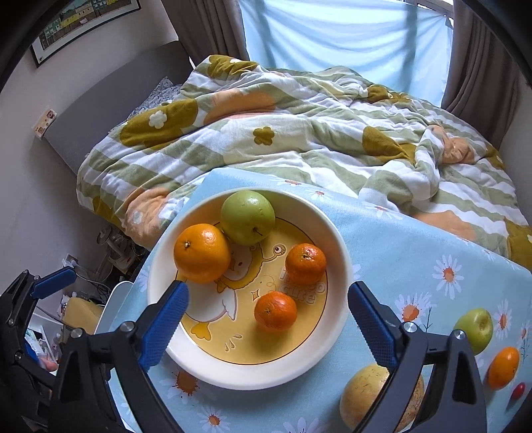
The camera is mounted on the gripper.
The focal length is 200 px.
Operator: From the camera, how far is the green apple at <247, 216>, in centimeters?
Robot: I'd estimate 19 cm.
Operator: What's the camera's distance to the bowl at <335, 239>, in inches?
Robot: 7 in, roughly.
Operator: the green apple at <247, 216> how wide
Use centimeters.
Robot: 5 cm or so.
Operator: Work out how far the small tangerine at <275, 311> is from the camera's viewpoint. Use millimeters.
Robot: Close to 153 mm.
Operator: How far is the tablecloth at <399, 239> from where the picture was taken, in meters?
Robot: Its depth is about 0.20 m.
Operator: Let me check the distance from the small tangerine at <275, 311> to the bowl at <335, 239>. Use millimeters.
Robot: Around 82 mm, point to point.
